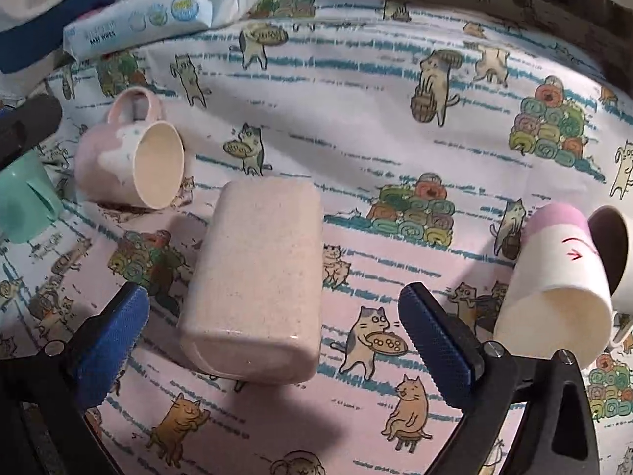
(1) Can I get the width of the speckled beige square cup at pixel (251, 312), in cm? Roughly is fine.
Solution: 6 centimetres
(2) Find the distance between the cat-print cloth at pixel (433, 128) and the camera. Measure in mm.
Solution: 189 millimetres
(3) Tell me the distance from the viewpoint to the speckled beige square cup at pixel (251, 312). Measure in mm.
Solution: 118 millimetres
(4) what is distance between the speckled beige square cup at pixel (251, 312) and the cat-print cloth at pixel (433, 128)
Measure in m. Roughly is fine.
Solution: 0.17 metres
